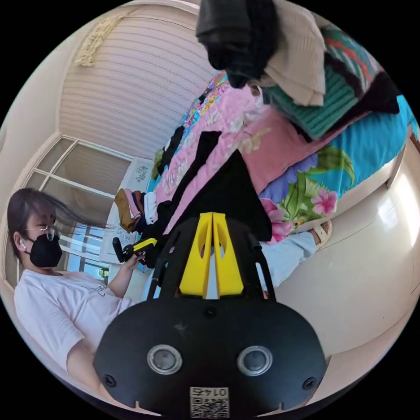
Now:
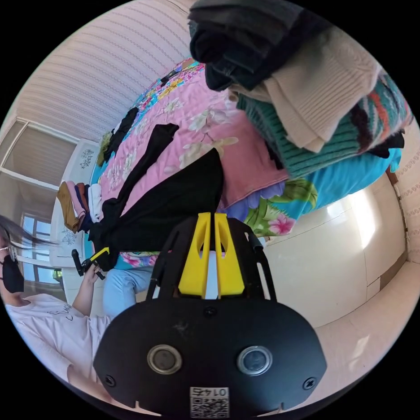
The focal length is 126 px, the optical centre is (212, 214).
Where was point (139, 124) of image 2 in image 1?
[187, 138]
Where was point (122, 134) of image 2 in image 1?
[173, 149]
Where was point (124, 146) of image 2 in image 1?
[176, 159]
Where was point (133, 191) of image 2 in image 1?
[185, 192]
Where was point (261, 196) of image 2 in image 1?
[298, 170]
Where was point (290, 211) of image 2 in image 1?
[329, 183]
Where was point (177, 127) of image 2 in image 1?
[220, 132]
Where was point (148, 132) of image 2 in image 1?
[196, 142]
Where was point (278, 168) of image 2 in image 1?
[308, 142]
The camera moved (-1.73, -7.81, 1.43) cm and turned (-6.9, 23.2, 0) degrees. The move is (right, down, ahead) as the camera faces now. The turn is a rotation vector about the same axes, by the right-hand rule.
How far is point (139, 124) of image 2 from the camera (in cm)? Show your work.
Match in image 1: (187, 138)
Lens distortion: too large to triangulate
Depth ≈ 60.9 cm
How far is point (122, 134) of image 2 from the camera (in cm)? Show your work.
Match in image 1: (173, 149)
Lens distortion: too large to triangulate
Depth ≈ 83.0 cm
